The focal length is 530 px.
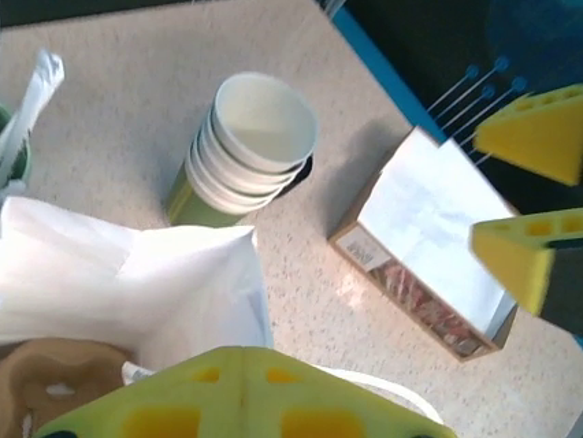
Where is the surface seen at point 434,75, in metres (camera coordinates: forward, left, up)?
(0.829, -0.218, 0.220)

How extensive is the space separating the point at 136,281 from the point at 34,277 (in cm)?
5.1

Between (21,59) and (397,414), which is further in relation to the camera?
(21,59)

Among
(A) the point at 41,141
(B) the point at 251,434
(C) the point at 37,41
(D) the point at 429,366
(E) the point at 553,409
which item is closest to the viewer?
(B) the point at 251,434

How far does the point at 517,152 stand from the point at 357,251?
0.302 meters

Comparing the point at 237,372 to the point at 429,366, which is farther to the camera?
the point at 429,366

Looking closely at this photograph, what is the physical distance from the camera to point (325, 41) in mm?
802

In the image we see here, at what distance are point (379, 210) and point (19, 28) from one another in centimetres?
45.7

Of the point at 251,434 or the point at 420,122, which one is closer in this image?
the point at 251,434

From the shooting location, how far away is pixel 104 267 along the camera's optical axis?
0.252 meters

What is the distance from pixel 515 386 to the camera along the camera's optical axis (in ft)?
2.179

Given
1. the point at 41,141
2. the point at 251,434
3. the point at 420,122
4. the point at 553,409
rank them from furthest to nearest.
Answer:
the point at 420,122
the point at 553,409
the point at 41,141
the point at 251,434

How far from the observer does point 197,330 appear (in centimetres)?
30.2

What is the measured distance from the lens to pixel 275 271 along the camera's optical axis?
22.44 inches

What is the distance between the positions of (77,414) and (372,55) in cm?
87.0

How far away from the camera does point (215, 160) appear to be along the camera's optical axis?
41.1 cm

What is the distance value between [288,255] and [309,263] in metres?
0.028

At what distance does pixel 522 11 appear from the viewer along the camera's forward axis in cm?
71.2

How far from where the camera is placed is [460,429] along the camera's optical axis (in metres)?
0.596

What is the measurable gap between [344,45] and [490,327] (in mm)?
454

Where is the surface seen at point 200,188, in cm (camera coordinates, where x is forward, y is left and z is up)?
(44.0, 7.6, 2.6)

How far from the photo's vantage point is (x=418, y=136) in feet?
2.338

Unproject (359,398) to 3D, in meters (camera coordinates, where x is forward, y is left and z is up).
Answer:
(0.074, -0.009, -0.024)
